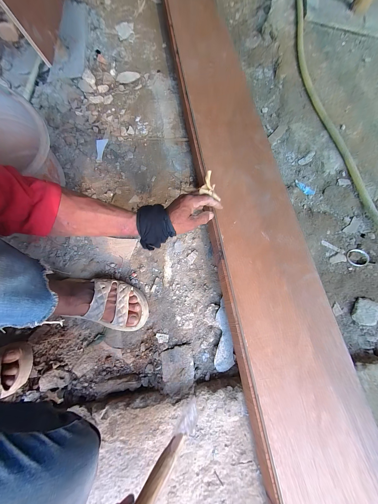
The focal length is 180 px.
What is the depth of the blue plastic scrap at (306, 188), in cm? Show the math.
Opposite edges: (295, 182), (314, 193)
True span ~ 7.7 cm
Span in the image = sqrt((314 - 295)**2 + (193 - 182)**2) = 22 px
Distance = focal length * true span / span in the image = 180 * 7.7 / 22 = 63.0 cm
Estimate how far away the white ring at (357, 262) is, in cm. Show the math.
Opposite edges: (346, 258), (369, 258)
True span ~ 7.0 cm
Span in the image = 369 - 346 = 23 px
Distance = focal length * true span / span in the image = 180 * 7.0 / 23 = 54.8 cm
